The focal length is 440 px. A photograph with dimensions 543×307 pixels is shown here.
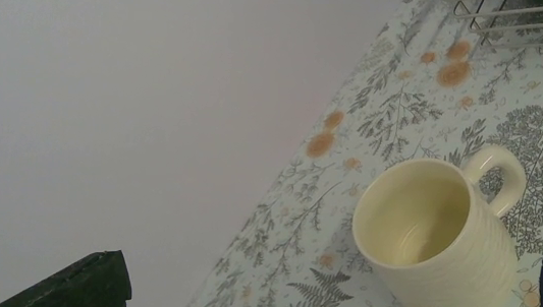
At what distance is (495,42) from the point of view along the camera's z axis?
0.467m

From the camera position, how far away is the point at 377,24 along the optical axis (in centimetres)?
62.2

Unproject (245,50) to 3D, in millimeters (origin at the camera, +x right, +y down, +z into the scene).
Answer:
(-29, -118, 500)

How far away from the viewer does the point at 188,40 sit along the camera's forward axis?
0.459 m

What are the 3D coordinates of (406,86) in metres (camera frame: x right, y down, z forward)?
(0.165, -0.081, 0.516)

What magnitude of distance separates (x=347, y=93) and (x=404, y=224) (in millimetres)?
266

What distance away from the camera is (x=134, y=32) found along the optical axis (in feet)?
1.396

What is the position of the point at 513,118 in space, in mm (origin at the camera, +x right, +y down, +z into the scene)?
(229, -33, 392)

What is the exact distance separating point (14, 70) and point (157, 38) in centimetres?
12.3

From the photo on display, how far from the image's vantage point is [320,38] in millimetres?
562

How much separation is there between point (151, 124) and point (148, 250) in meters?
0.131

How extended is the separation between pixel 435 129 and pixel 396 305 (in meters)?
0.185

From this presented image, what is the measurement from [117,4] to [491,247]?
0.373 m

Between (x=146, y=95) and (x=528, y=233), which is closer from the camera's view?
(x=528, y=233)

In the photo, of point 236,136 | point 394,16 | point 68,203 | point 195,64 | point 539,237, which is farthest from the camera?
point 394,16

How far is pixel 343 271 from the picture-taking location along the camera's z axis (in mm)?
411

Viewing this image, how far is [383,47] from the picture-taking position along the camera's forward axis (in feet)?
1.963

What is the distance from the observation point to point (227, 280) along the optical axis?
50.0 centimetres

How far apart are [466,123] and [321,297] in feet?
0.721

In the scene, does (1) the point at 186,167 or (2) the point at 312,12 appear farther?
(2) the point at 312,12

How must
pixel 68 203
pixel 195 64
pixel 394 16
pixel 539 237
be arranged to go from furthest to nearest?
pixel 394 16, pixel 195 64, pixel 68 203, pixel 539 237

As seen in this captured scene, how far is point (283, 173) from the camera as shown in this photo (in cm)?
55.7

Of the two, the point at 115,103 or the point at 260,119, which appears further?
the point at 260,119
